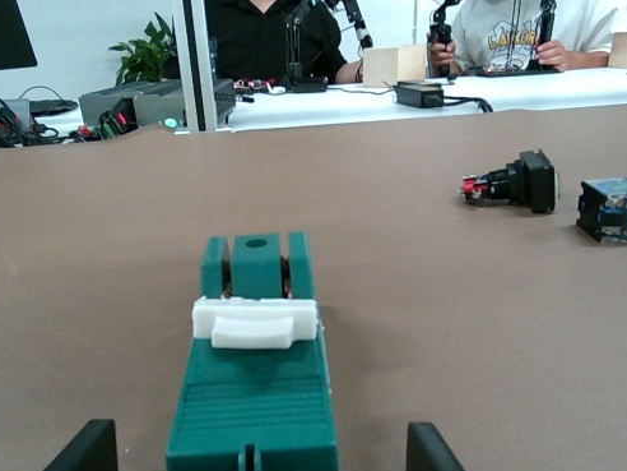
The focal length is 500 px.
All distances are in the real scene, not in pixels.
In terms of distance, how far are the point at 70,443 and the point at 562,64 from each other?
63.04 inches

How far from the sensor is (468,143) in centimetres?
57.0

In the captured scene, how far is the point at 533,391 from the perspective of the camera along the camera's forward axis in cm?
18.1

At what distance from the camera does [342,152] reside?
21.78 inches

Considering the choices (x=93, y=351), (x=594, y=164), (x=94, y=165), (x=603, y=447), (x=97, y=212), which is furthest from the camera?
(x=94, y=165)

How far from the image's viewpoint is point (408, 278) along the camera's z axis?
268 mm

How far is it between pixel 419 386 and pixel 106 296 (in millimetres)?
171

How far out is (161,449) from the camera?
159 mm

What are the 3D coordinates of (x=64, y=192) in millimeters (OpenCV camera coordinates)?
(-235, -41, 457)

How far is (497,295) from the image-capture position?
0.248 metres

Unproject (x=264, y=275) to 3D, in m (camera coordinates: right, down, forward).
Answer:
(-0.018, 0.014, 0.179)

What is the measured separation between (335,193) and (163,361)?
0.245m

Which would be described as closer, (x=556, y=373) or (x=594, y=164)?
(x=556, y=373)

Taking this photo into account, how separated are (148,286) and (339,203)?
6.84 inches

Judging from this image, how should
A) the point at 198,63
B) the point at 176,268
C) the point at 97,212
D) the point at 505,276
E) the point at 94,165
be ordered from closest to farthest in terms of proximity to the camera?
1. the point at 505,276
2. the point at 176,268
3. the point at 97,212
4. the point at 94,165
5. the point at 198,63

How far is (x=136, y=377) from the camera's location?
19.5cm

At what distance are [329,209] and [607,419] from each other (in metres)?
0.244

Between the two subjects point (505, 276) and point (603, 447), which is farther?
point (505, 276)

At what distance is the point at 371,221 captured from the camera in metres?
0.352

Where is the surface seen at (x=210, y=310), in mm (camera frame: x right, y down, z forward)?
(-31, 23, 149)

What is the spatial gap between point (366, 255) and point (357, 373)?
0.113 meters

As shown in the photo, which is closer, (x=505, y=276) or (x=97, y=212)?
(x=505, y=276)

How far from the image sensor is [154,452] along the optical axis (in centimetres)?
15.8
